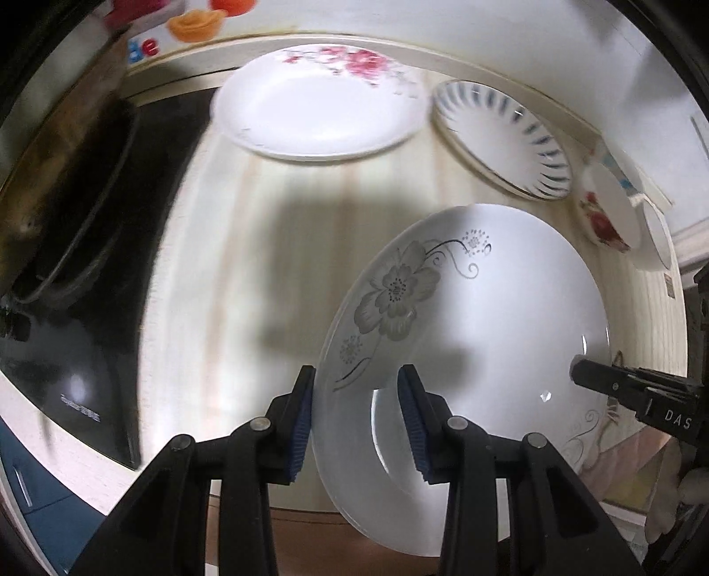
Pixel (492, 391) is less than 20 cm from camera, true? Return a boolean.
true
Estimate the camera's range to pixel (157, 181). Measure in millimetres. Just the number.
188
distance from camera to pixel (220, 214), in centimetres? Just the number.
19.1
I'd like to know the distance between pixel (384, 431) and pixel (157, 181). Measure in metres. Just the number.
0.279
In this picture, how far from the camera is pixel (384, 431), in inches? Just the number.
5.0
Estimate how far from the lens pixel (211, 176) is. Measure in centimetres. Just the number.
19.8
